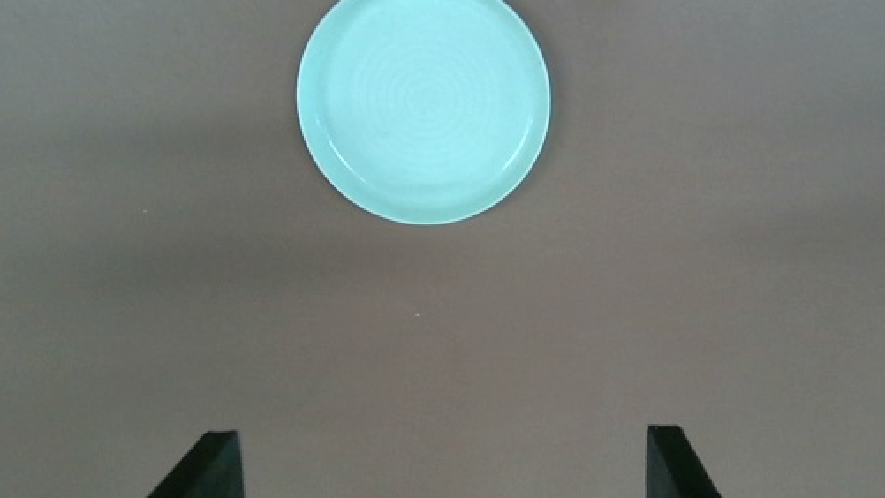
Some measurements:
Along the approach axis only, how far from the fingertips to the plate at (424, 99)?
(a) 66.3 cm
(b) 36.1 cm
b
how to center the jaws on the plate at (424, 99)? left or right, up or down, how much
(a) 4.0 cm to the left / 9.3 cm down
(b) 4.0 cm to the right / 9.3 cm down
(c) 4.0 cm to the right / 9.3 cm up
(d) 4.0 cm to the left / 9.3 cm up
d
